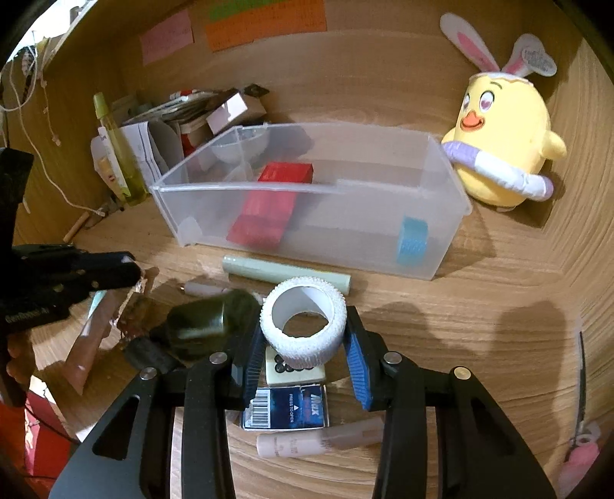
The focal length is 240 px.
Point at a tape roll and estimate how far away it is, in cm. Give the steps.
Pixel: (297, 295)
Opposite edges: (273, 347), (339, 292)
Apparent size = √((339 − 273)² + (347 − 292)²) = 86 px
Real size ≈ 3.8 cm
Distance from the camera = focal length × real size / apparent size = 240 × 3.8 / 86 = 10.6 cm
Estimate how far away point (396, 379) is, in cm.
6.5
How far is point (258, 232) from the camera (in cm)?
19.3
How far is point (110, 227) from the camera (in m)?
0.300
